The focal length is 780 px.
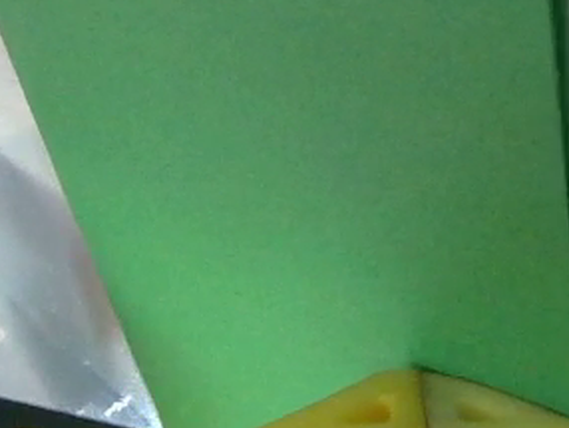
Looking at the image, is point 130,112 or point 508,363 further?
point 130,112

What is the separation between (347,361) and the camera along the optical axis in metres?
0.102

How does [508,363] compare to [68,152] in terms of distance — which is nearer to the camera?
[508,363]

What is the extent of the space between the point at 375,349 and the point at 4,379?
216 millimetres

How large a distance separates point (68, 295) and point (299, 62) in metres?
0.119

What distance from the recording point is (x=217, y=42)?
0.088m

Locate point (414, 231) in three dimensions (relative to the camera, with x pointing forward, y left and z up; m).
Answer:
(0.078, -0.013, -0.002)

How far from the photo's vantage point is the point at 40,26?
12.2 centimetres

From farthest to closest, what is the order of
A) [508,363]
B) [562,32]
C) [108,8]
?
[108,8]
[508,363]
[562,32]

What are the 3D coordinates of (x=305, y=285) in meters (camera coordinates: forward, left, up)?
(0.100, -0.003, -0.009)

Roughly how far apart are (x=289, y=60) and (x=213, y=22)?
12mm

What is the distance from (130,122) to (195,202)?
0.051 ft

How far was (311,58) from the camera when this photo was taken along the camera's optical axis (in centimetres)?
7.7

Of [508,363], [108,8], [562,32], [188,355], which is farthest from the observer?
[188,355]

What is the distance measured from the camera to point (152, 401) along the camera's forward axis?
17.3 centimetres

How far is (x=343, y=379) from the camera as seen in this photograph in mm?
105

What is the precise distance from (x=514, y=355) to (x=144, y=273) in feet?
0.251

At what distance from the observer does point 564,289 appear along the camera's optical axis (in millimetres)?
68

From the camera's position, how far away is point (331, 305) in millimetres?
98

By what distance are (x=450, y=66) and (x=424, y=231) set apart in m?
0.019

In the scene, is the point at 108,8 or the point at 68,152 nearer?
the point at 108,8

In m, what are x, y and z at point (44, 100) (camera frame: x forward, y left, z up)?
(0.136, 0.039, 0.019)

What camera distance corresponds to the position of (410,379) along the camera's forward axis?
0.287ft
